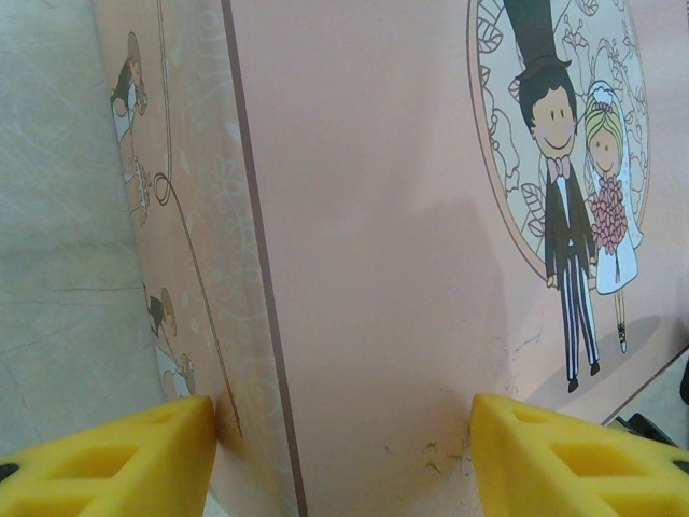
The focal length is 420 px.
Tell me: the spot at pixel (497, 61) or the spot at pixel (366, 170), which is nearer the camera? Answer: spot at pixel (366, 170)
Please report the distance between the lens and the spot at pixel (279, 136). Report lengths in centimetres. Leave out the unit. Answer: 6.8
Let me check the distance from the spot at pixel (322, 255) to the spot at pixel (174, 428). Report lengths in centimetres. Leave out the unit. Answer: 4.0
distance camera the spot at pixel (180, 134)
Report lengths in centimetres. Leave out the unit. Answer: 7.9
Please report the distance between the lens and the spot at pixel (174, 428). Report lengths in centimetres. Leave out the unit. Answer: 7.5
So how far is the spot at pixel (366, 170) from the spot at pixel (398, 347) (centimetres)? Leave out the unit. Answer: 3.4
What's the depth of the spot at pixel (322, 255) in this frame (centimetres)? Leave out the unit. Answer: 7.3
